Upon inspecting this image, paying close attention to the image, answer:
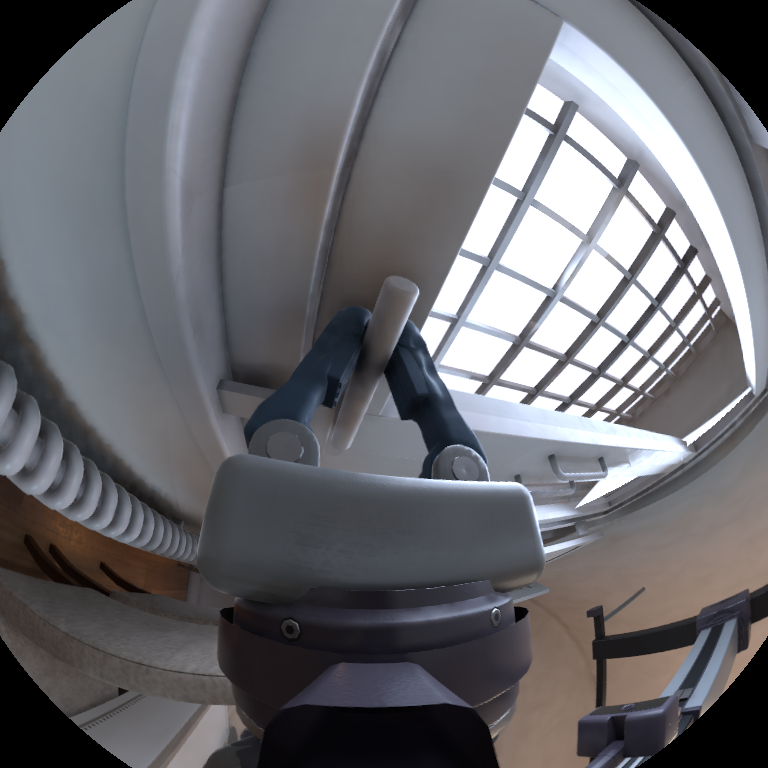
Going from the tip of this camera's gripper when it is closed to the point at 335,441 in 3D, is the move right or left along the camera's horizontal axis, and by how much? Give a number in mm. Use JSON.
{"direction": "left", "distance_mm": 22}

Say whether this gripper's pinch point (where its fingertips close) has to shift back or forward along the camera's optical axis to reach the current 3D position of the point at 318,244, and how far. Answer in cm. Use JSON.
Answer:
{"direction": "back", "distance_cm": 2.2}

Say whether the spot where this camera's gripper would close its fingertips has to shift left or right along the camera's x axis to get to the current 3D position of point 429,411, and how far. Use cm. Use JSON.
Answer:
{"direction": "right", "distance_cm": 2.0}

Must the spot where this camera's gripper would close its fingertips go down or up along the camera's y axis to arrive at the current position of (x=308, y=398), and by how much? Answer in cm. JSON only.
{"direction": "down", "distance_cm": 2.7}

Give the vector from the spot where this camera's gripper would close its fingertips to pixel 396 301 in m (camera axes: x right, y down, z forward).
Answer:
(0.008, -0.003, -0.037)

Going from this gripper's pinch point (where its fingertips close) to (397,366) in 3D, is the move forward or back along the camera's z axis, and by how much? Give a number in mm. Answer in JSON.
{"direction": "back", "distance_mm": 18}

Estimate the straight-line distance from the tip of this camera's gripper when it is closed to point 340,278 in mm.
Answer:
31

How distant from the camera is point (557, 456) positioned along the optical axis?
27.7cm

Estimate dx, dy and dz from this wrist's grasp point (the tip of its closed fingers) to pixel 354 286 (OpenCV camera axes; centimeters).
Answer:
(-1.0, -2.3, 0.5)

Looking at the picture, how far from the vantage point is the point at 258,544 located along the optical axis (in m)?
0.04

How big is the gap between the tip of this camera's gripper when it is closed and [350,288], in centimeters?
2.6

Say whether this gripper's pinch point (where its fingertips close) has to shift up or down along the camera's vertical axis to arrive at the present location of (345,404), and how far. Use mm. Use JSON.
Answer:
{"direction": "down", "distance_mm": 33}

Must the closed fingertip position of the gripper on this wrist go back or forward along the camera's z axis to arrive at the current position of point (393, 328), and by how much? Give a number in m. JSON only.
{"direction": "back", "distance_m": 0.029}

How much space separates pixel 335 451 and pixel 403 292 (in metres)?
0.14

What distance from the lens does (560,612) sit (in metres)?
2.16

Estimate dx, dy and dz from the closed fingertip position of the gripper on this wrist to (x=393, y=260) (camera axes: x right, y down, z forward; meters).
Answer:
(0.009, -0.032, -0.004)

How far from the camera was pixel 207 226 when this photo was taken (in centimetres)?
7.8

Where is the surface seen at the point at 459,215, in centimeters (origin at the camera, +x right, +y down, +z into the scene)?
(3.2, -7.2, 10.0)
